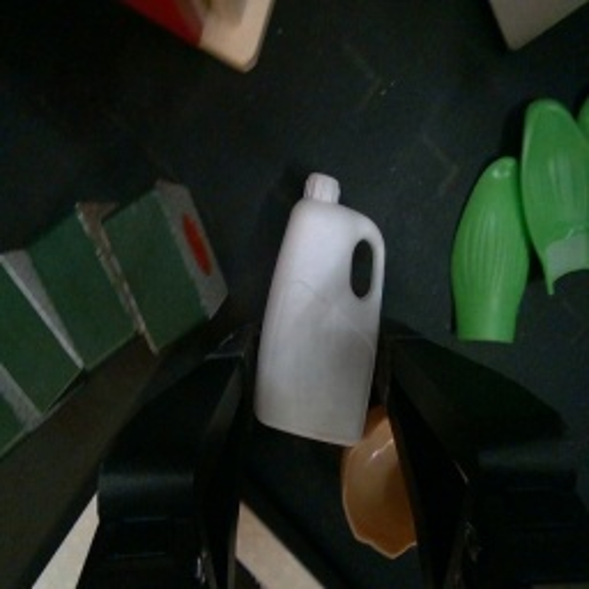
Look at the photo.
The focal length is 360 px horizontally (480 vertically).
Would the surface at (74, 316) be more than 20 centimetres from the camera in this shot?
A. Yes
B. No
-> B
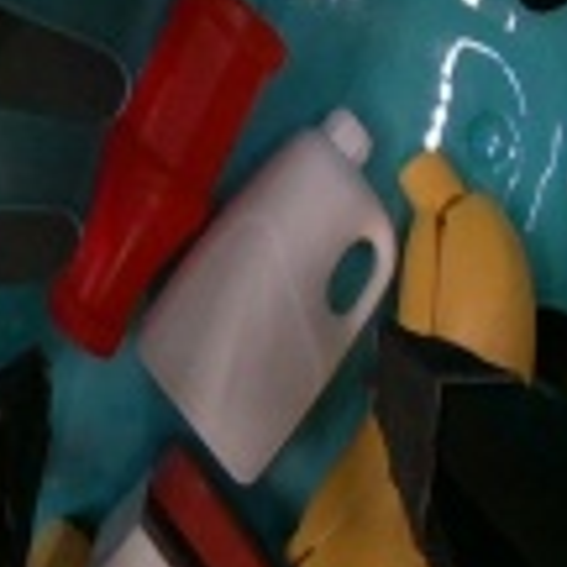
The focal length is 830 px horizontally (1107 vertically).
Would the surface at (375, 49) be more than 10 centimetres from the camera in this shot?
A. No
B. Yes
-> B
